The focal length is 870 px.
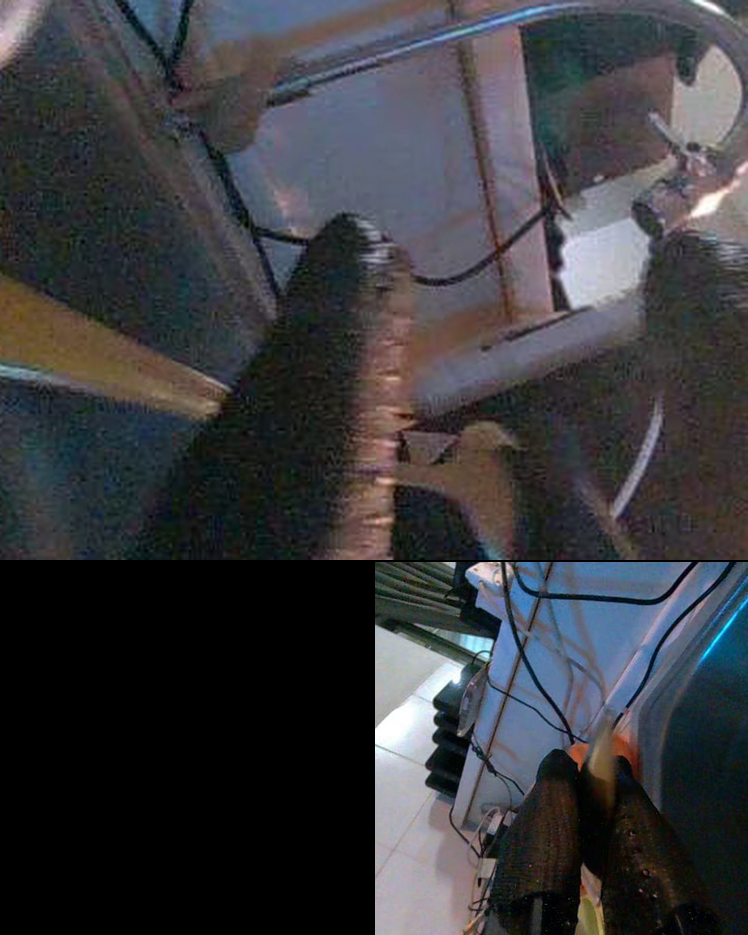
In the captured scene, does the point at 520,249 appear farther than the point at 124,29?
Yes

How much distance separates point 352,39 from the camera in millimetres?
519

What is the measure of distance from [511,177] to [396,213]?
0.303 feet

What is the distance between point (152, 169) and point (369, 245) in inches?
15.25

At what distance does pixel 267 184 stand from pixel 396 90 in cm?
11.4

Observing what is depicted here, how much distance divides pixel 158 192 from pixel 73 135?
0.056 m

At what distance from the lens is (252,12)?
494 millimetres

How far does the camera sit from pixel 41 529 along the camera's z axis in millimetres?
528

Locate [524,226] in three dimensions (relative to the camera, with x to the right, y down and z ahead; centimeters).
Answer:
(12.3, -4.4, 69.5)

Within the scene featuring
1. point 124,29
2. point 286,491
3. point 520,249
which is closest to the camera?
point 286,491

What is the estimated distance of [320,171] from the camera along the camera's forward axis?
0.610 metres

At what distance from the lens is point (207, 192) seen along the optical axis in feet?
1.665

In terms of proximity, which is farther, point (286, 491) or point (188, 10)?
point (188, 10)

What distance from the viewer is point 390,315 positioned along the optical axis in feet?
0.276

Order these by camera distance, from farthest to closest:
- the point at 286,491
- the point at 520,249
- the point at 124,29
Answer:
the point at 520,249
the point at 124,29
the point at 286,491

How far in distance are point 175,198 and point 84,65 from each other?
0.093m

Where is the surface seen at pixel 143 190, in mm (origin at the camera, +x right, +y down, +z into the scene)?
(-122, -48, 467)

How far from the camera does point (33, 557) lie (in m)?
0.520

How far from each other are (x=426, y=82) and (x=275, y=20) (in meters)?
0.115

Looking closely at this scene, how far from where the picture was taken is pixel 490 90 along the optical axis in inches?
22.91

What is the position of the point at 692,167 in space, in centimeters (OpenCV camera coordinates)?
(15.2, -5.4, 39.7)

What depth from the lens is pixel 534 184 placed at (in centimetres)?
66.1
